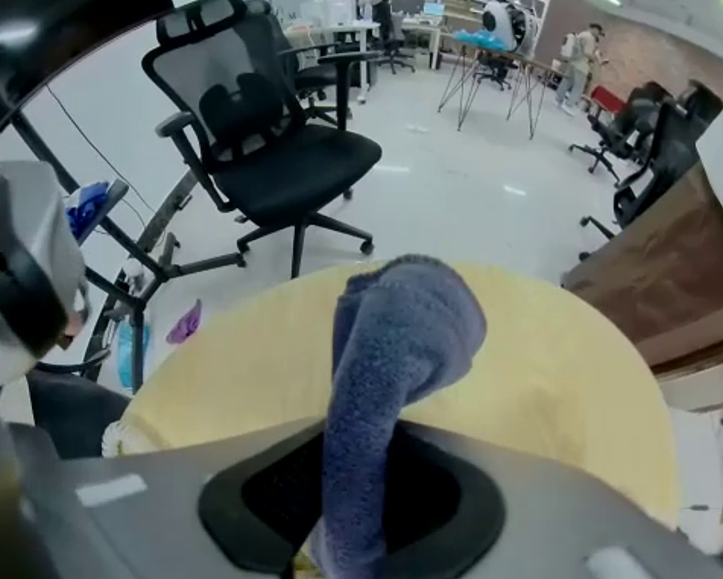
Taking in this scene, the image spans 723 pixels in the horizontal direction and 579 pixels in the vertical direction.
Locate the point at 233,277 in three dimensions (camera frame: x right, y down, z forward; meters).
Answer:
(-0.613, -0.064, 1.012)

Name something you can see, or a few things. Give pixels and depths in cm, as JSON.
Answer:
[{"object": "blue-grey terry cloth", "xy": [395, 344], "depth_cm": 7.8}]

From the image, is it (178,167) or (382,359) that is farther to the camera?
(178,167)

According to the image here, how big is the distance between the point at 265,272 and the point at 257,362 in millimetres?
957

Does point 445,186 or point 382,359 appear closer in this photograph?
point 382,359

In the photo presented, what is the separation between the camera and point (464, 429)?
128mm

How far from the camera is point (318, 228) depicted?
114.3 cm

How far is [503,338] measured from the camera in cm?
15.3

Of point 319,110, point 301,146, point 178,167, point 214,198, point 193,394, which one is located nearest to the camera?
point 193,394

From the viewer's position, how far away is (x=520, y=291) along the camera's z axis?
171 mm

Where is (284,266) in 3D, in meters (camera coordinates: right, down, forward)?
(-0.355, -0.109, 1.032)

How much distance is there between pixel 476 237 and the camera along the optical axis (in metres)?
1.141

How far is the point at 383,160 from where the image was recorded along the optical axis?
1.456m

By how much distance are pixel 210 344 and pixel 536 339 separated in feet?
0.833

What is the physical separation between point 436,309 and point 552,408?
5.49 inches

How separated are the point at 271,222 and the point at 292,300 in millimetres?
524

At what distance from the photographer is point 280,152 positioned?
0.783m

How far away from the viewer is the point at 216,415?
13.2 centimetres
